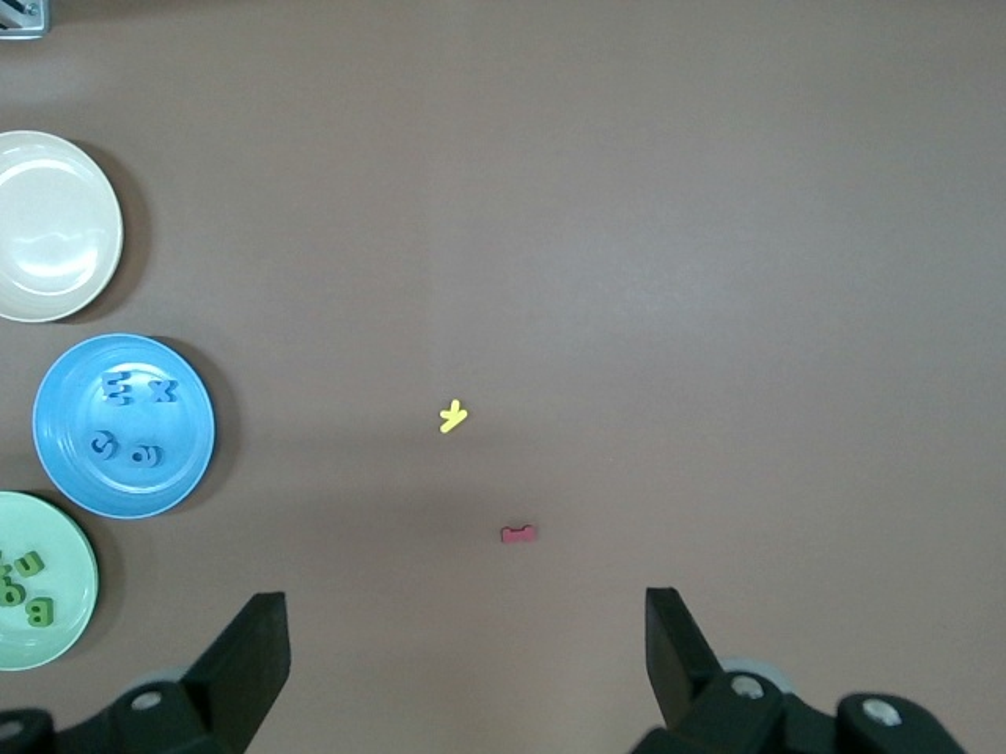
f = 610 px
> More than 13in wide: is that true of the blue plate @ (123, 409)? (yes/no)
No
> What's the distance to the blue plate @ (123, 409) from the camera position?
658mm
